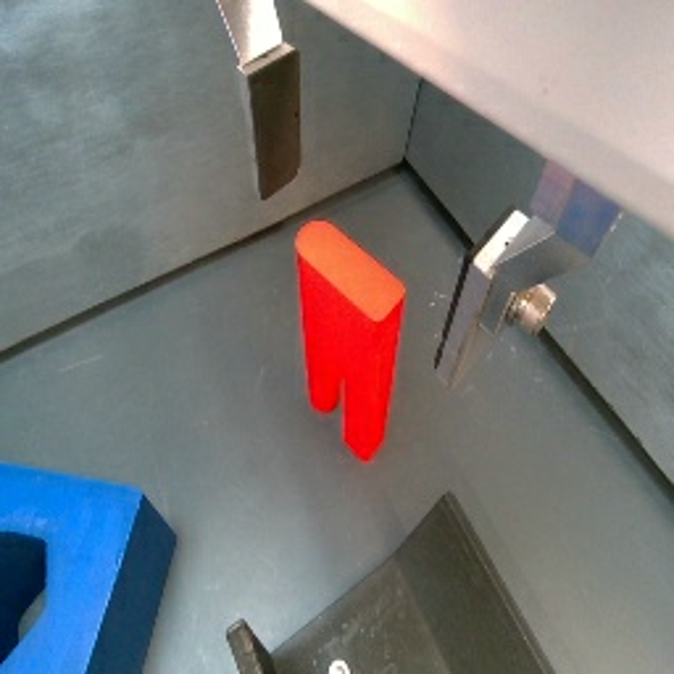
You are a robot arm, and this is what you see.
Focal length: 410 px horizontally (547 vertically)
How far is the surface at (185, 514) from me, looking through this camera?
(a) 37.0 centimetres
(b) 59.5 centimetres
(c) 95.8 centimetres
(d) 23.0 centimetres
d

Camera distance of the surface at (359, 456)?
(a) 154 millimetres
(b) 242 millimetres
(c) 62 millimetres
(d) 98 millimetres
b

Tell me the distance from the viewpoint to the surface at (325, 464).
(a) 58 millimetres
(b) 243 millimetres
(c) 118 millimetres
b

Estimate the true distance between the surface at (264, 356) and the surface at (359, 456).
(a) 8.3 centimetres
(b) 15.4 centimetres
a

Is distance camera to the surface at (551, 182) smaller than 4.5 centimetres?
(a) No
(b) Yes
a

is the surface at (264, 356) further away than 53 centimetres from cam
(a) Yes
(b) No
b

